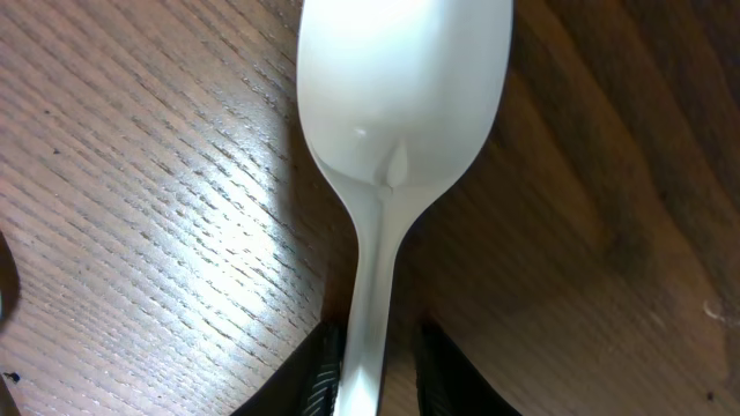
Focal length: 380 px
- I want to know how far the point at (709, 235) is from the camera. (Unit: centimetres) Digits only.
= 8.5
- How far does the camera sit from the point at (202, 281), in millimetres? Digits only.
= 89
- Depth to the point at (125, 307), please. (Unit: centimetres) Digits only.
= 9.2
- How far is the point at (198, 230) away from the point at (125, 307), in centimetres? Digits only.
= 3.1
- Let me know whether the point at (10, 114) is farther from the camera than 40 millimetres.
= Yep.
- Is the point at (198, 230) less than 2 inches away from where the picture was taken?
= Nope.
